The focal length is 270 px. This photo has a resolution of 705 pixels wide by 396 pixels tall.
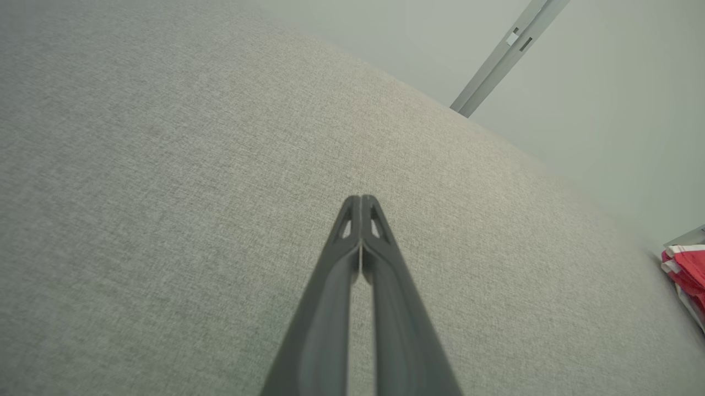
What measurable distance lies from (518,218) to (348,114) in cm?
20.8

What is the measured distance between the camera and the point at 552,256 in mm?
262

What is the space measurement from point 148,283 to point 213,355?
4.6 cm

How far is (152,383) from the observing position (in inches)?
4.23

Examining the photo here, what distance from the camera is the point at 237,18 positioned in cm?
32.4

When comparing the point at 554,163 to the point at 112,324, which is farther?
the point at 554,163

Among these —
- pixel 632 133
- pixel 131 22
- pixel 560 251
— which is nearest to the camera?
pixel 131 22

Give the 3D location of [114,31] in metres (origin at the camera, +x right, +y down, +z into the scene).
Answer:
(-0.206, -0.135, 0.219)

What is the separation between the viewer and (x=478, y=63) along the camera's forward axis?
2.244 feet

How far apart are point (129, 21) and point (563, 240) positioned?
0.494 meters

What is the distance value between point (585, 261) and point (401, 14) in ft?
2.072

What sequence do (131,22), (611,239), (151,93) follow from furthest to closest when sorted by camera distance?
1. (611,239)
2. (131,22)
3. (151,93)

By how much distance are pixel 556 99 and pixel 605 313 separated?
67.1 cm

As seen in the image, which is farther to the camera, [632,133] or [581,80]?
[632,133]

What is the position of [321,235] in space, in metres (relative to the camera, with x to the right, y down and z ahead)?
(-0.020, 0.031, 0.174)

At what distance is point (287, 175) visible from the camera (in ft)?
0.626

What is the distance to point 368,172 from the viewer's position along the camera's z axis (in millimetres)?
227

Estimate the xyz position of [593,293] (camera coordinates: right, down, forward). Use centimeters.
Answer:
(23.8, 10.6, 25.4)

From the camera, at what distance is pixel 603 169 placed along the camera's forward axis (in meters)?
0.815

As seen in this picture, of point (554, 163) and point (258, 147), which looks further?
point (554, 163)

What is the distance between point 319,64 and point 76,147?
247 millimetres

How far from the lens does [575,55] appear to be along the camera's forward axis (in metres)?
0.640

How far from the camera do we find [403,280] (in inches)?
2.65
